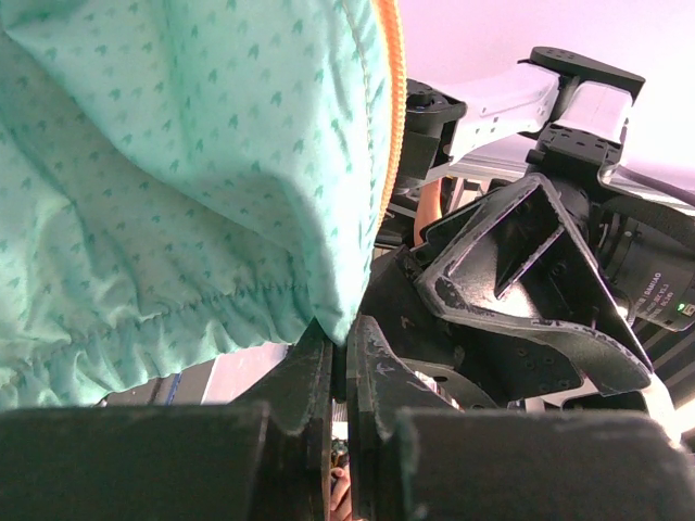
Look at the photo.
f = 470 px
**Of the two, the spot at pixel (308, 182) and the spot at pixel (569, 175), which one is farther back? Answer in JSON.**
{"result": "spot at pixel (569, 175)"}

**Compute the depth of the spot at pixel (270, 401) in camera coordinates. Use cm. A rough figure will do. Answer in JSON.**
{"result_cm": 8}

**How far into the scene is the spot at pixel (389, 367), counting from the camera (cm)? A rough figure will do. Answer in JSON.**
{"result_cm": 9}

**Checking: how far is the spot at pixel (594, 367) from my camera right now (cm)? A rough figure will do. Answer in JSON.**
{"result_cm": 20}

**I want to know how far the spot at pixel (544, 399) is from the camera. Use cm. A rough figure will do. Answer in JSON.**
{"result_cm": 24}

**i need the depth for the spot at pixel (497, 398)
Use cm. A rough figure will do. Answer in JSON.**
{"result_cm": 23}

